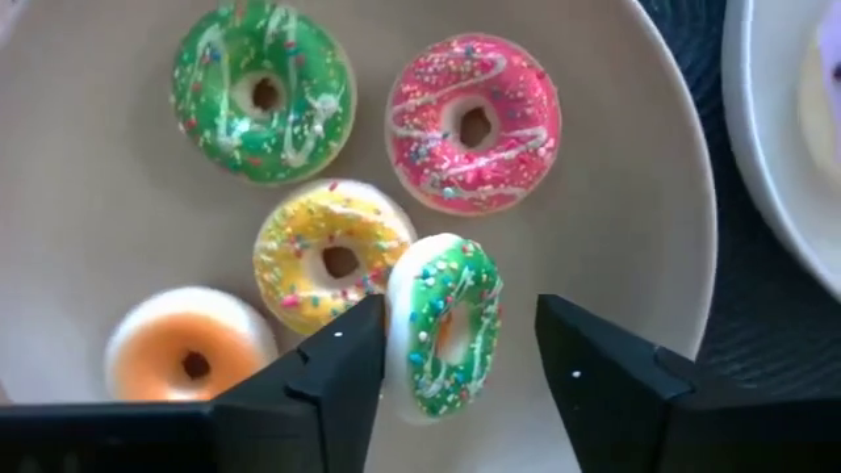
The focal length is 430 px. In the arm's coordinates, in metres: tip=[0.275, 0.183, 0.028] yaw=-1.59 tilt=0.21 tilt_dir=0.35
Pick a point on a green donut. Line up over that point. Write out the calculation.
Green donut: pixel (263, 90)
Going straight down, the gripper lands at: (469, 311)
Gap right in the image ≈ -0.056 m
Gap up in the image ≈ 0.057 m
Image right, in the arm's axes = (cos(yaw), sin(yaw)) = (cos(-1.59), sin(-1.59)) = (-0.019, -1.000)
Image up, in the arm's axes = (-sin(yaw), cos(yaw)) = (1.000, -0.019)
Move = gap right * image right + gap up * image up = -0.056 * (-0.019, -1.000) + 0.057 * (1.000, -0.019) = (0.058, 0.055) m
Goal = tip + move = (0.275, 0.183) + (0.058, 0.055) = (0.333, 0.238) m
Distance to move = sqrt(0.058^2 + 0.055^2) = 0.080 m
Lined up to begin with (within 0.02 m)? 0.080 >= 0.02, so no
